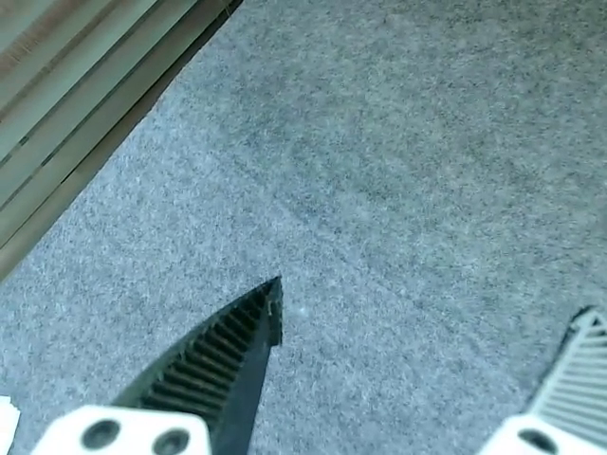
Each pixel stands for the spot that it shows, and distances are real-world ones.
The direct distance between the point at (225, 402) and the point at (427, 101) works out to 20.9 cm.
Of the point at (225, 402) and the point at (13, 253), the more remote from the camera is the point at (13, 253).
The estimated depth of the point at (395, 19) from the camera is 26.5 cm.
Seen from the camera, the point at (332, 35) lies at a depth of 27.1 cm.
The distance separating the point at (27, 400) and the point at (332, 35) is roughly 27.9 cm.
Between the point at (427, 101) and the point at (564, 236), the object deeper in the scene is the point at (427, 101).
In this image, the depth of the point at (27, 400) is roughly 23.9 cm.
